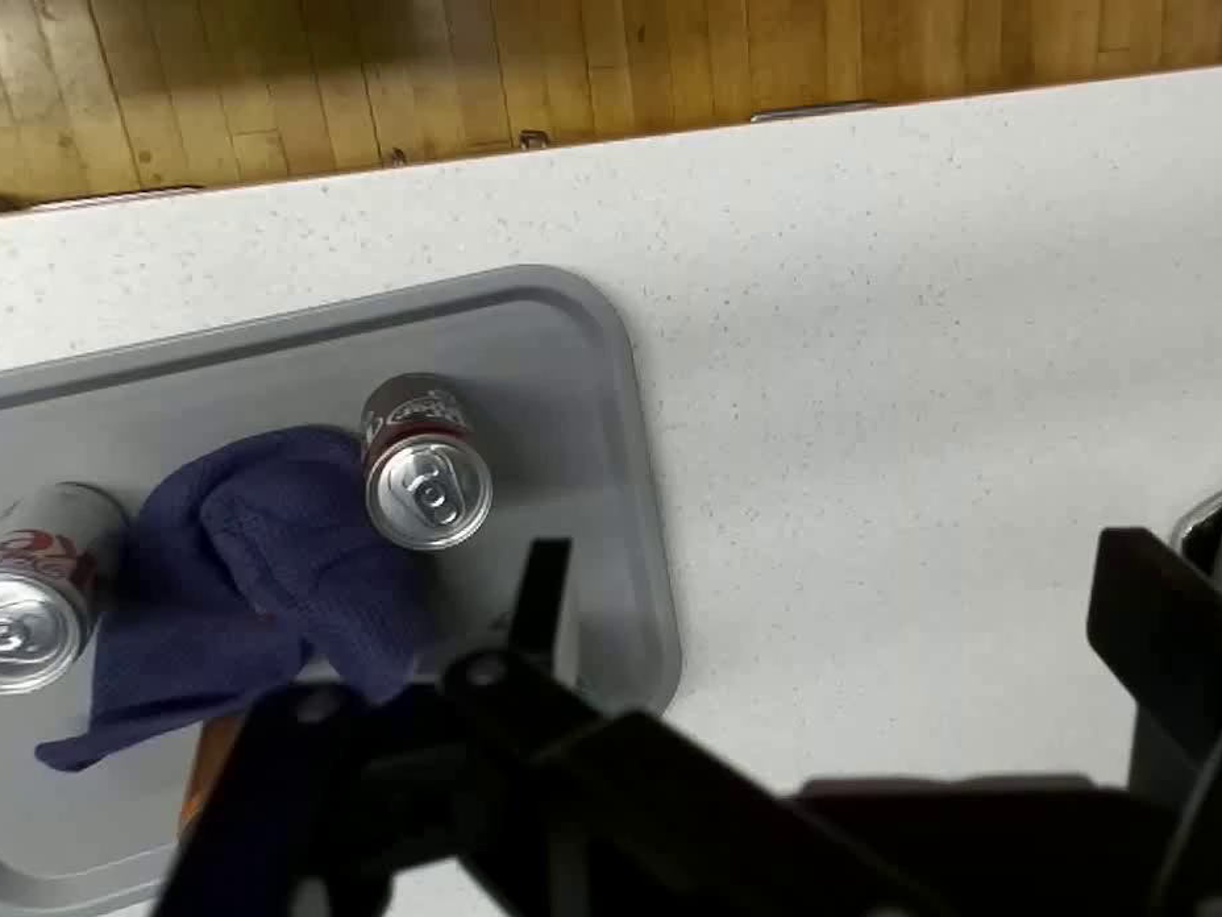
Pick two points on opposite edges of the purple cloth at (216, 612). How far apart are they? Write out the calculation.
True size ≈ 13.1 cm
Edge pixels: (184, 467), (238, 710)
Size in the image = √((238 − 184)² + (710 − 467)²) = 249 px
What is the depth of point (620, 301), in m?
0.53
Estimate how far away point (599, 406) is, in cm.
53.9
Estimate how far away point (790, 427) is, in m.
0.58
